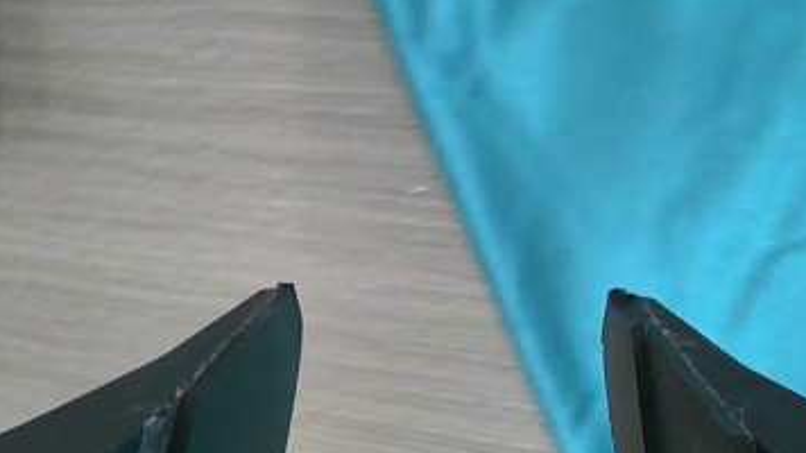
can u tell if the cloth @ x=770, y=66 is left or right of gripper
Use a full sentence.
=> To center on the cloth @ x=770, y=66, the arm must translate right.
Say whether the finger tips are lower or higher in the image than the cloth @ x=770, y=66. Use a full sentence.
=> The finger tips are lower in the image.
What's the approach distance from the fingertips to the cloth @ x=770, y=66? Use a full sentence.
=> In the gripper's forward direction, the gap from the tips to the cloth @ x=770, y=66 measures 124 millimetres.
